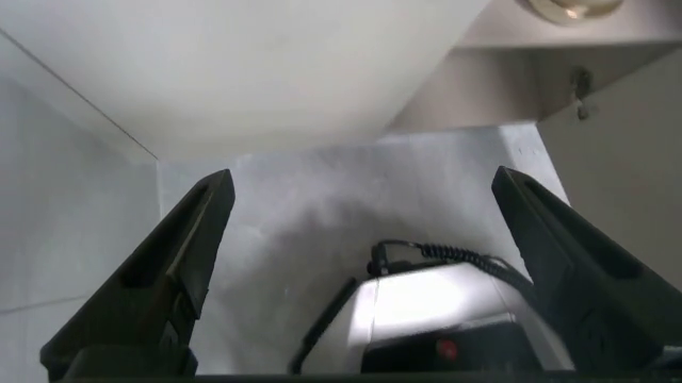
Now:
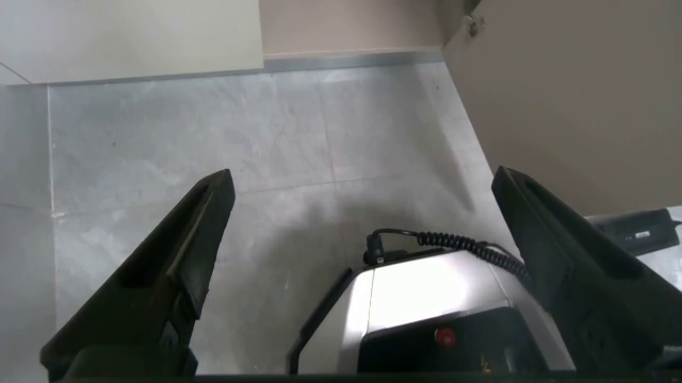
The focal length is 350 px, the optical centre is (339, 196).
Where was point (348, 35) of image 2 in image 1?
[456, 111]
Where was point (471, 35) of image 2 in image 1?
[580, 118]
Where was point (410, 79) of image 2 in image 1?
[495, 142]
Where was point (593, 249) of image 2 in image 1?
on the gripper
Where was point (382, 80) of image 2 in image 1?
[469, 144]
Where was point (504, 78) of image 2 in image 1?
[615, 164]
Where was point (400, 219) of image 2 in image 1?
hidden
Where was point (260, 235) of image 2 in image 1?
hidden
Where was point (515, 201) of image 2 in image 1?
on the gripper
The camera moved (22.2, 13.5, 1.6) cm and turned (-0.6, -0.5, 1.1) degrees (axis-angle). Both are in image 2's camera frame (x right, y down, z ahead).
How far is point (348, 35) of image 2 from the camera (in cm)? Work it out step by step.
Match in image 1: (456, 111)
Lens distortion: small
With the camera's turn undone = (456, 111) rotated by (0.6, 0.5, -1.1) degrees = (458, 105)
Disparity in x = 458 - 348 = 110 px
Pixels from centre = 458 - 339 = 119 px
Depth = (focal length · move right - pixels from centre · move ahead) / disparity = (350 · 22.2 - 119 · 1.6) / 110 = (7770 - 190.4) / 110 = 7579.6 / 110 = 68.9 cm
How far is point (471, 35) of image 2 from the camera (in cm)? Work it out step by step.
Match in image 1: (580, 118)
Lens distortion: small
With the camera's turn undone = (580, 118) rotated by (0.6, 0.5, -1.1) degrees = (584, 109)
Disparity in x = 584 - 471 = 113 px
Pixels from centre = 584 - 339 = 245 px
Depth = (focal length · move right - pixels from centre · move ahead) / disparity = (350 · 22.2 - 245 · 1.6) / 113 = (7770 - 392) / 113 = 7378 / 113 = 65.3 cm
